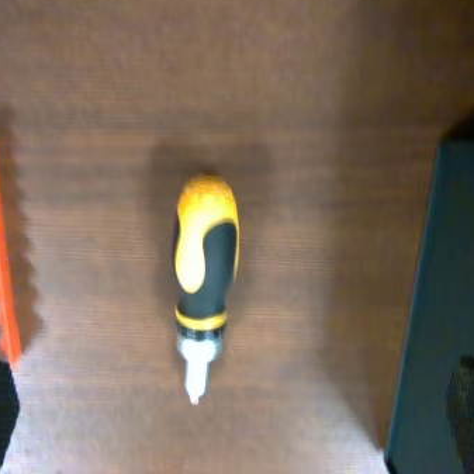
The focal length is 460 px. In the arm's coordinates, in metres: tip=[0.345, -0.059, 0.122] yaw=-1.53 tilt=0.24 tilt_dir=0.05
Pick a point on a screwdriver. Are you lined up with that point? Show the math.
Screwdriver: pixel (207, 229)
Going straight down, the gripper lands at: (234, 247)
Gap right in the image: about -0.012 m
Gap up in the image: about 0.008 m
Image right, in the arm's axes = (cos(yaw), sin(yaw)) = (cos(-1.53), sin(-1.53)) = (0.041, -0.999)
Image up, in the arm's axes = (-sin(yaw), cos(yaw)) = (0.999, 0.041)
Move = gap right * image right + gap up * image up = -0.012 * (0.041, -0.999) + 0.008 * (0.999, 0.041) = (0.008, 0.012) m
Target = tip + move = (0.345, -0.059) + (0.008, 0.012) = (0.353, -0.047) m
Length of the move = sqrt(0.008^2 + 0.012^2) = 0.014 m
Lined up (within 0.02 m)? 0.014 < 0.02, so yes
